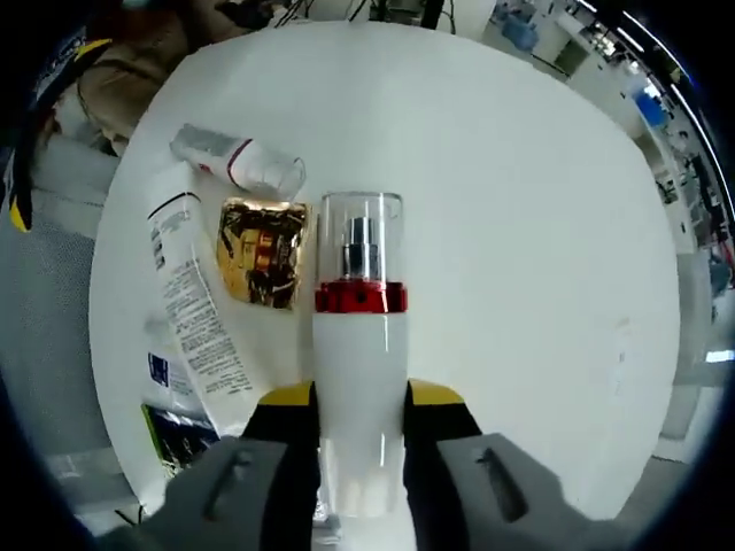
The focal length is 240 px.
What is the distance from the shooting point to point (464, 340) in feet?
0.461

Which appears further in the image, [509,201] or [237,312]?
[509,201]

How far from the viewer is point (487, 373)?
5.41 inches

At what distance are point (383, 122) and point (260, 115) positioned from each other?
0.105 metres

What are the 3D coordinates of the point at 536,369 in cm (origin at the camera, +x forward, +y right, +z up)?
(13.9, 13.0, -7.1)

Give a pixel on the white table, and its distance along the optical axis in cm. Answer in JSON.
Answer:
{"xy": [516, 230], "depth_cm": 15.6}

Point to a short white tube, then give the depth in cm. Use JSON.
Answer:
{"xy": [236, 158], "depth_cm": 12.1}

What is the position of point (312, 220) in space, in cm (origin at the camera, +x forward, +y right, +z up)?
(14.6, -3.2, 3.4)

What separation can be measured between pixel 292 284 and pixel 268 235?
0.033 m

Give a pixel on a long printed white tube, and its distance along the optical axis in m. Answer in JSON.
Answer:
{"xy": [188, 310], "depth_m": 0.110}

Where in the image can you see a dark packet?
(171,435)

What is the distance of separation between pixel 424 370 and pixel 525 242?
0.398 ft

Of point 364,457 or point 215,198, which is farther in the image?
point 215,198

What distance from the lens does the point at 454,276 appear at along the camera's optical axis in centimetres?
14.7

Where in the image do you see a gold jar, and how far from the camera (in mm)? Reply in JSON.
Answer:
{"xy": [267, 249], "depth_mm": 136}

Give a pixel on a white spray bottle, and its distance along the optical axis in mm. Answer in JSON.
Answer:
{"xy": [361, 346], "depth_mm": 86}

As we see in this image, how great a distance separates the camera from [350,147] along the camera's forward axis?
157 millimetres

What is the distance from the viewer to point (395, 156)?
0.519 feet

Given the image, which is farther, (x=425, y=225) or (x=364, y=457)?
(x=425, y=225)

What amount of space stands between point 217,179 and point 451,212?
0.566ft

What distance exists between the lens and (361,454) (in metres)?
0.081

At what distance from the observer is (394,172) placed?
0.511 feet

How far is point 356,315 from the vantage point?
0.088m
